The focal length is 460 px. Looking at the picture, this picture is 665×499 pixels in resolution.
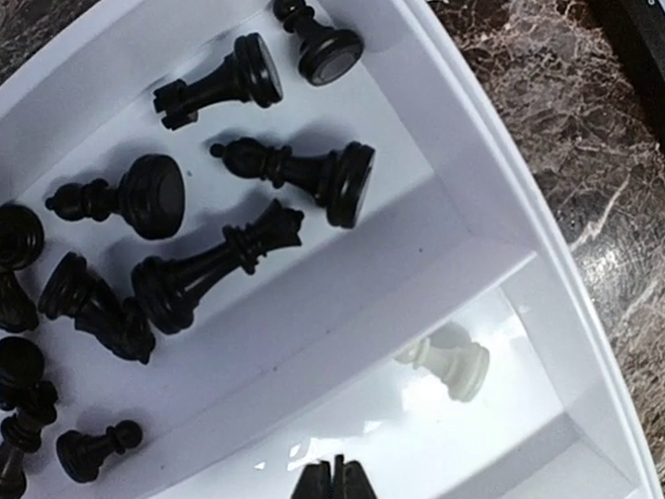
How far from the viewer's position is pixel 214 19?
9.4 cm

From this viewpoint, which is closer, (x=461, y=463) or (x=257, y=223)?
(x=257, y=223)

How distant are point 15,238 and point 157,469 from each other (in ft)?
0.223

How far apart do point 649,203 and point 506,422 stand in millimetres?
81

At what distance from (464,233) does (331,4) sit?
6.5 cm

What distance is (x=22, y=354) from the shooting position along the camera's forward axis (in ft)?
0.341

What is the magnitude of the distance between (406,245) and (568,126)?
0.195ft

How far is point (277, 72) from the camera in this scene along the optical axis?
4.24 inches

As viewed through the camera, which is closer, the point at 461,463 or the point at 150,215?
the point at 150,215

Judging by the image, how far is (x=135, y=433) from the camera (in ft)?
0.370

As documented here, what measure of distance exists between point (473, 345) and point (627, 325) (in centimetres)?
5.8

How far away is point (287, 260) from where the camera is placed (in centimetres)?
11.2

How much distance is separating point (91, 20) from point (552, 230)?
0.298ft

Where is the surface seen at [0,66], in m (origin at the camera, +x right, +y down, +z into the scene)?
(-0.096, -0.052, 0.103)

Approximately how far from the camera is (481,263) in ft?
0.316

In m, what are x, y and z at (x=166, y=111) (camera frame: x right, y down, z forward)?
(-0.038, -0.031, 0.098)

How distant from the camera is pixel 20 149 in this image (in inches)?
3.36

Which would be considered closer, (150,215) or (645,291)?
(150,215)

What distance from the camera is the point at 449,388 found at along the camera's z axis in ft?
0.394

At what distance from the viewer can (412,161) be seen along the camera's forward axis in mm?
113

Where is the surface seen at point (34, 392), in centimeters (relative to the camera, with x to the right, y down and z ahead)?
(-8.2, 4.0, 10.6)
